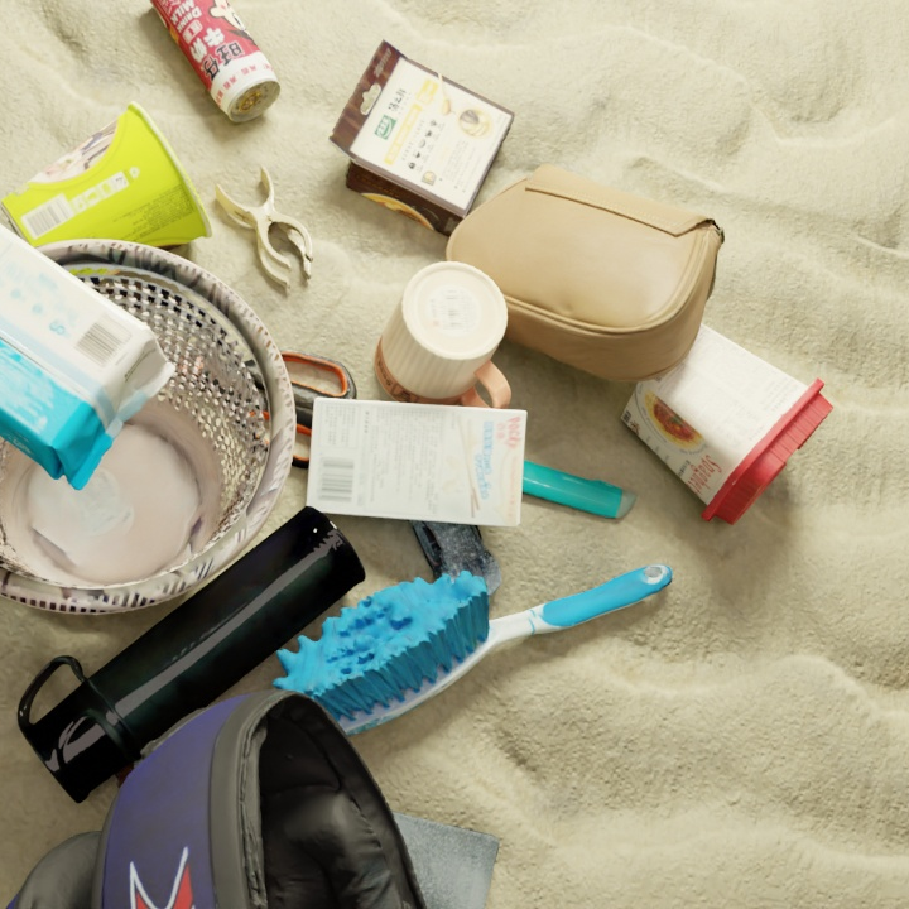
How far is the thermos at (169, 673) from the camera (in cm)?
79.0
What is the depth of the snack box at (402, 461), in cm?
84.4
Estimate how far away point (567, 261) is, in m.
0.846
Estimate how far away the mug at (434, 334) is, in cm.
87.0
